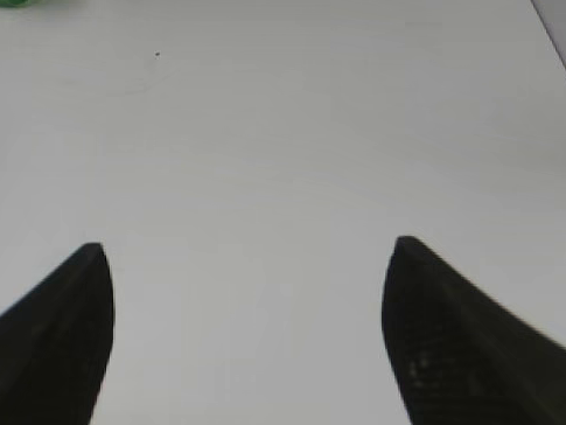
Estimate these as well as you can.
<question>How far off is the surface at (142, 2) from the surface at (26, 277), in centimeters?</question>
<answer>27.2 cm.</answer>
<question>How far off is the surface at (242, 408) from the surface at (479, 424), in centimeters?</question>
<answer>25.6 cm.</answer>
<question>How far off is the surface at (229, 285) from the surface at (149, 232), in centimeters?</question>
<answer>6.5 cm.</answer>
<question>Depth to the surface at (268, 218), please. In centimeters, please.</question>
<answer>38.8 cm.</answer>
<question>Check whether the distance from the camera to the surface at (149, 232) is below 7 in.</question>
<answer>No.</answer>
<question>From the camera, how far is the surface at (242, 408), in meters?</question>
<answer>0.324 m.</answer>
